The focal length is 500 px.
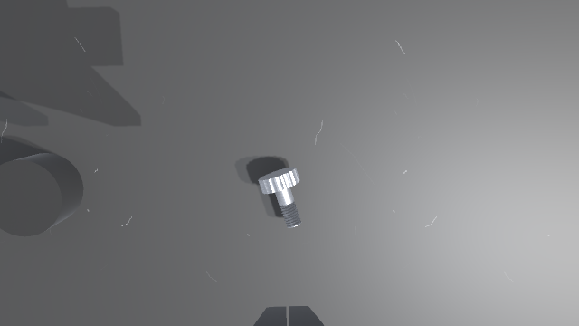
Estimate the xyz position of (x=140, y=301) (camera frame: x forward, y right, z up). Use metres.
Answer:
(0.262, -0.078, -0.072)

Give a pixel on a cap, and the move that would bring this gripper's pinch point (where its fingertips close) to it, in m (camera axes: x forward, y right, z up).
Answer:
(38,193), offset (0.093, -0.113, 0.026)

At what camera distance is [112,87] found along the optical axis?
0.246 m

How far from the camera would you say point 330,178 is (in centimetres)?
25.4

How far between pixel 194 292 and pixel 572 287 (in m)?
0.199

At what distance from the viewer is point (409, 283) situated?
263 millimetres

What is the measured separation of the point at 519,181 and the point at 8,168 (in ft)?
0.806

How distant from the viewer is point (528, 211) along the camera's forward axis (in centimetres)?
25.9

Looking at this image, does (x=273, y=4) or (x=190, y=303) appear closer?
(x=273, y=4)

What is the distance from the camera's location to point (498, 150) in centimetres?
25.4

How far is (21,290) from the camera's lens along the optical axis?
0.260 metres

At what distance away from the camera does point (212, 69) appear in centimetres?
24.5

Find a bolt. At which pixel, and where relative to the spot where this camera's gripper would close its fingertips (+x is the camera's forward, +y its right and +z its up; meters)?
(282, 189), offset (0.102, -0.003, 0.027)

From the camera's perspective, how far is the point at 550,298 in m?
0.266

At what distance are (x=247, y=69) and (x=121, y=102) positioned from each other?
0.064m

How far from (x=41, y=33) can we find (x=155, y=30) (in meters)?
0.055

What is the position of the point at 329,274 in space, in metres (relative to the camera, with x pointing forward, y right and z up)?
(0.261, 0.021, -0.058)
